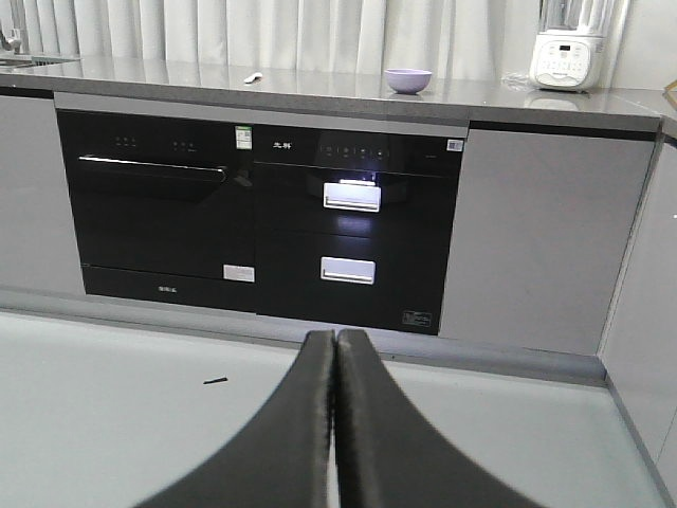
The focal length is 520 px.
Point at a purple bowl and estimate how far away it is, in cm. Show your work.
Position in the image: (413, 82)
Edges: (387, 81), (428, 81)
Span in the image = 428 - 387 = 41 px
Real span ~ 11.7 cm
Depth = focal length * real span / span in the image = 520 * 11.7 / 41 = 148.4 cm
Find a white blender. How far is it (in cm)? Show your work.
Position in the image: (572, 68)
Edges: (537, 36), (603, 48)
Span in the image = sqrt((603 - 537)**2 + (48 - 36)**2) = 67 px
Real span ~ 20.0 cm
Depth = focal length * real span / span in the image = 520 * 20.0 / 67 = 155.2 cm
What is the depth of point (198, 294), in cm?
171.0
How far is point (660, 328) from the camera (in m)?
1.260
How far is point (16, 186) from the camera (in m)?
1.657
